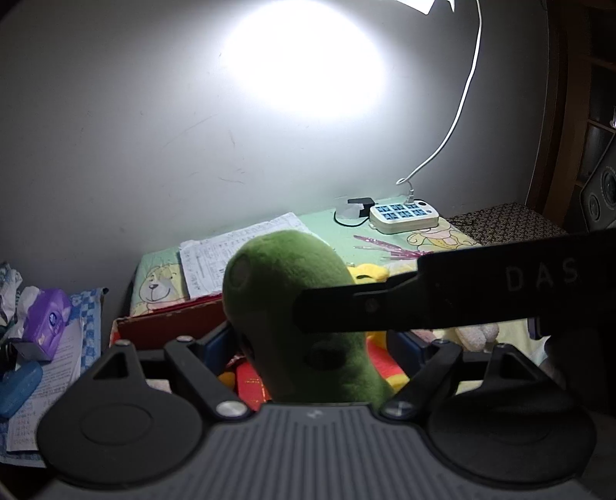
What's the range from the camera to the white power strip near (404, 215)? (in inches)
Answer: It's about 25.7 inches away.
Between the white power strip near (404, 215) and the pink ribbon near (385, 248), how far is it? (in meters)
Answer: About 0.116 meters, straight-line.
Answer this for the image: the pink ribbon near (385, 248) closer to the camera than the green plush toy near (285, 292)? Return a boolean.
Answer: false
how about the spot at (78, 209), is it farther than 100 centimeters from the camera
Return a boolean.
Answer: false
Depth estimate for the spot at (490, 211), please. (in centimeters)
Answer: I'd say 103.7 centimeters.
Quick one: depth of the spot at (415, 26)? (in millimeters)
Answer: Depth: 551 millimeters.
